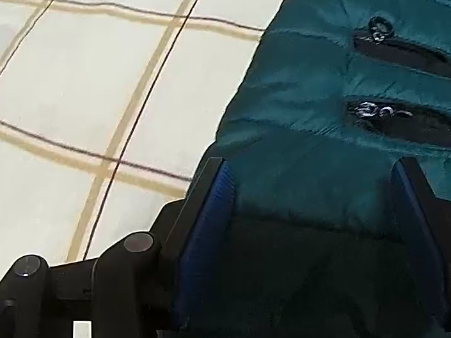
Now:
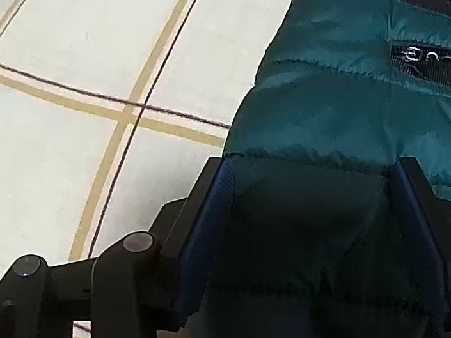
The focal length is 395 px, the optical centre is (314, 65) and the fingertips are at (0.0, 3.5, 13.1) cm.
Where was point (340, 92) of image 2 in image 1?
[291, 151]
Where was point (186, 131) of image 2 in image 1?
[156, 185]
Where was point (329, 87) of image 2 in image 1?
[282, 146]
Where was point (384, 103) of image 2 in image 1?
[334, 161]
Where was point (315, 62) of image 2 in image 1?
[269, 121]
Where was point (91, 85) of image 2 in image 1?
[72, 140]
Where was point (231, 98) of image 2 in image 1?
[194, 154]
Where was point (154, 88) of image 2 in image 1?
[128, 144]
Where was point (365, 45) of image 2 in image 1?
[320, 103]
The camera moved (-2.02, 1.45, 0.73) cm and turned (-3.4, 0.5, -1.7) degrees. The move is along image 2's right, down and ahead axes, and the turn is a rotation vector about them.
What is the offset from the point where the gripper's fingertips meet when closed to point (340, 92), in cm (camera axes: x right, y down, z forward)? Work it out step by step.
In image 1: (291, 151)
Lens distortion: small
Without the rotation = (291, 151) rotated by (3.4, -0.5, 1.7) degrees = (286, 126)
Shift in x = 286 − 340 = -54 px
Pixels from centre = 286 − 314 = -28 px
Depth = (focal length × move right − pixels from centre × move ahead) / shift = (395 × (-2.02) − (-28) × 0.73) / (-54) = (-797.9 − (-20.44)) / (-54) = -777.46 / (-54) = 14.4 cm
Right of the camera = (x − centre x) × depth / focal length = (340 − 314) × 14.4 / 395 = 0.9 cm
Down from the camera = (y − centre y) × depth / focal length = (92 − 65) × 14.4 / 395 = 1.0 cm
From the fingertips = (right, down, depth) − fingertips = (0.9, 1.0, 14.4) − (0.0, 3.5, 13.1) = (0.9, -2.5, 1.3) cm
Between the fingers? no
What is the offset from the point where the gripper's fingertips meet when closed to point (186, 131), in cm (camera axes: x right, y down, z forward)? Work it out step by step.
In image 1: (156, 185)
Lens distortion: too large to triangulate
Depth ≈ 15.5 cm
Right of the camera ≈ -5.3 cm
Down from the camera ≈ 2.7 cm
From the fingertips = (right, down, depth) − fingertips = (-5.3, 2.7, 15.5) − (0.0, 3.5, 13.1) = (-5.3, -0.8, 2.4) cm
Between the fingers? no
